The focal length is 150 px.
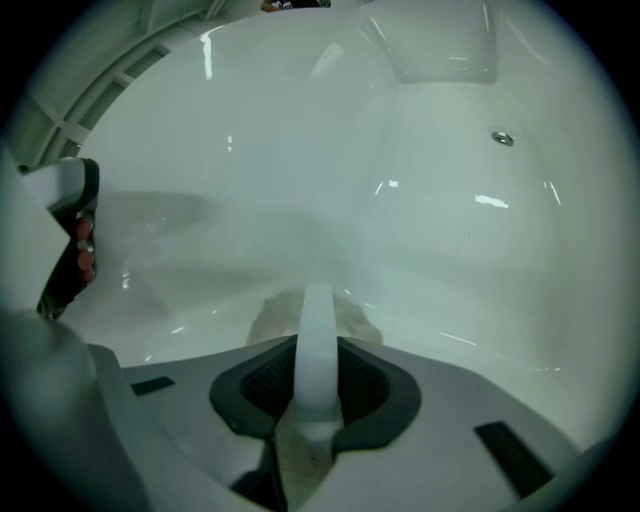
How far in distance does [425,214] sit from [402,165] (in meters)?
0.16

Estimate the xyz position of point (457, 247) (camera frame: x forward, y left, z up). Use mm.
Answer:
(220, -250, 27)

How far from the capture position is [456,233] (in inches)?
8.81

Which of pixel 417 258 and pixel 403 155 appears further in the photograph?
pixel 403 155

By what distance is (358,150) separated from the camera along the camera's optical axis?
31.3 cm

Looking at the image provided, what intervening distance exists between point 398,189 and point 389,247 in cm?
14.8

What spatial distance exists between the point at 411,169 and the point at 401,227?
0.544 ft

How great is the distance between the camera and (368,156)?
12.65 inches

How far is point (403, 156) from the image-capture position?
322 millimetres

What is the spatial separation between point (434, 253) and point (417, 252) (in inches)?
1.26

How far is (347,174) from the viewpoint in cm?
30.9

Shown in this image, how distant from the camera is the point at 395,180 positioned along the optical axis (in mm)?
317

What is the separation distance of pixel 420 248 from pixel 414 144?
1.017ft

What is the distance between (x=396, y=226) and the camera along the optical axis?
0.952 feet

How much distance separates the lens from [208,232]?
0.25m

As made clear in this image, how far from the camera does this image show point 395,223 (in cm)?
29.3

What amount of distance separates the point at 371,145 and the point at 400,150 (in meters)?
0.09

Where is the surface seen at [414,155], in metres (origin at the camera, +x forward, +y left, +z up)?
(0.306, -0.243, 0.276)

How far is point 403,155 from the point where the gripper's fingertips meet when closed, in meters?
0.46

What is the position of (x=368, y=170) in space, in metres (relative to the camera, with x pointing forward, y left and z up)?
(0.322, -0.115, 0.220)

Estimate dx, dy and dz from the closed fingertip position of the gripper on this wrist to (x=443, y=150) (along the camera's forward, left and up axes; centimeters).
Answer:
(15.9, -31.7, 33.4)
